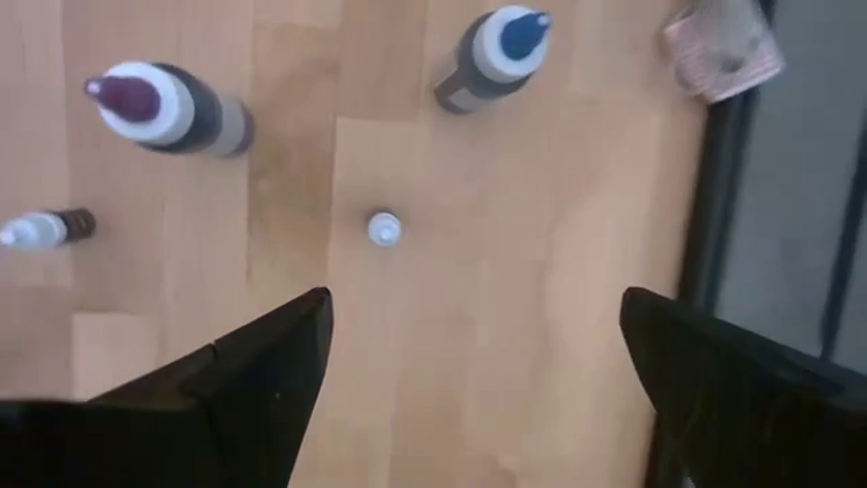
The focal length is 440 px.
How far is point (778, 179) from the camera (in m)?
0.283
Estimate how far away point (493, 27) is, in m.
0.167
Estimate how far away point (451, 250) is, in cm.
27.7
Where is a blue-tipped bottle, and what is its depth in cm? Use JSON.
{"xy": [495, 54], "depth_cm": 16.8}
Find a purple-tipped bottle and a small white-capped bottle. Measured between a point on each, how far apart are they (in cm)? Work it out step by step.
Purple-tipped bottle: pixel (161, 110), depth: about 15.1 cm
Small white-capped bottle: pixel (384, 227), depth: about 23.7 cm
Gap in the image plane: about 7.7 cm
Depth gap = 23.7 - 15.1 = 8.6 cm
Distance = sqrt(gap in the image plane^2 + depth gap^2) = sqrt(7.7^2 + 8.6^2) = 11.5 cm
